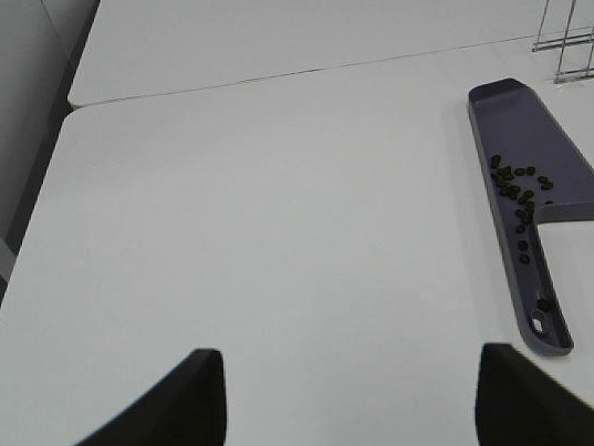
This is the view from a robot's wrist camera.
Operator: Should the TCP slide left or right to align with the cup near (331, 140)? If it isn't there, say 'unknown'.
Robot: unknown
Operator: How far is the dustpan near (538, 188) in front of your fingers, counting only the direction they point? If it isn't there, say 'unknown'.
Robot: Around 38.8 cm forward.
